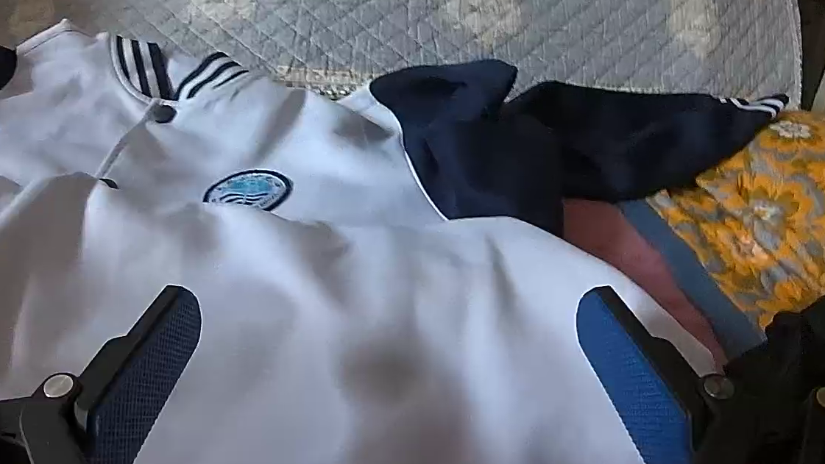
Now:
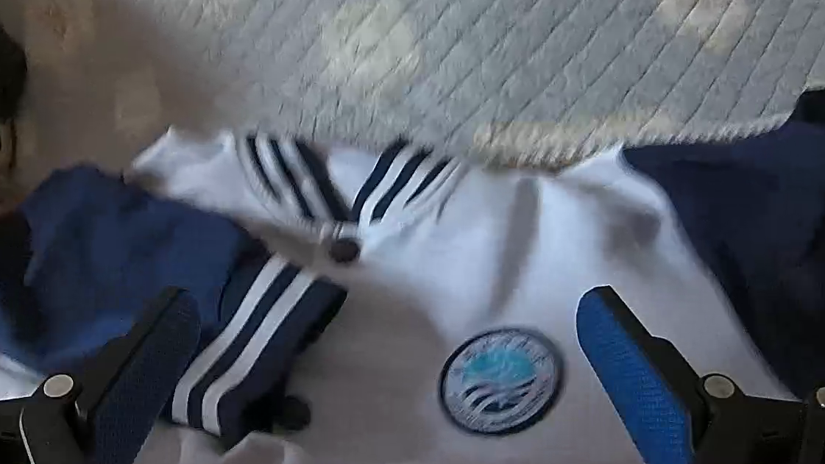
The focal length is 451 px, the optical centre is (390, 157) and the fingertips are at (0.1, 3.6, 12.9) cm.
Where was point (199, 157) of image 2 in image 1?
[78, 43]
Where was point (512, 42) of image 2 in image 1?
[323, 11]
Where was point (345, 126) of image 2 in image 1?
[187, 47]
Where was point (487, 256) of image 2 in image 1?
[258, 128]
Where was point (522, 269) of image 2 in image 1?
[282, 139]
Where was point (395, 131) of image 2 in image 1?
[221, 56]
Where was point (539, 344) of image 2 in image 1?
[278, 179]
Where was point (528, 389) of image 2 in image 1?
[262, 196]
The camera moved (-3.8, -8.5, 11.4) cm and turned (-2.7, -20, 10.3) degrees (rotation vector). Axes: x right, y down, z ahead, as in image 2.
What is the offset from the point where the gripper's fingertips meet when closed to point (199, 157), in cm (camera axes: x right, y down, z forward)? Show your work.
In image 1: (78, 43)
Lens distortion: too large to triangulate
Depth ≈ 31.8 cm
Right of the camera ≈ -14.4 cm
Down from the camera ≈ 0.1 cm
Offset = (right, down, depth) − fingertips = (-14.4, 0.1, 31.8) − (0.1, 3.6, 12.9) = (-14.5, -3.5, 18.9) cm
Would closing now pinch that exact spot? no
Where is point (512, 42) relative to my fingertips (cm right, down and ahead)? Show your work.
In image 1: (323, 11)
Lens distortion: too large to triangulate
Depth ≈ 34.2 cm
Right of the camera ≈ 9.8 cm
Down from the camera ≈ -9.2 cm
Offset = (right, down, depth) − fingertips = (9.8, -9.2, 34.2) − (0.1, 3.6, 12.9) = (9.7, -12.8, 21.3) cm
Would closing now pinch that exact spot? no
